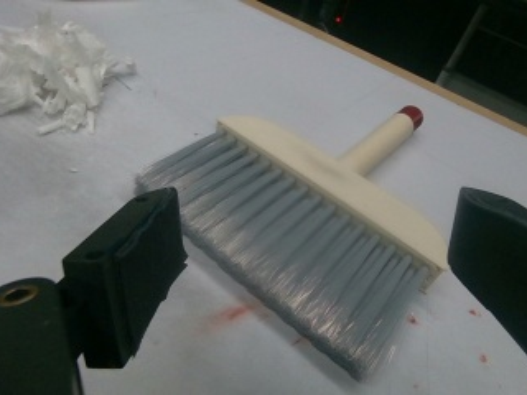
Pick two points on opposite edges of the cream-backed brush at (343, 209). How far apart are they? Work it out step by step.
Physical size ≈ 15.6 cm
Edge pixels: (233, 115), (431, 283)
Size in the image = √((431 − 233)² + (283 − 115)²) = 260 px
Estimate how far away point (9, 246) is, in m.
0.16
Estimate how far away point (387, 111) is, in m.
0.36
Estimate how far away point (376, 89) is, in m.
0.39
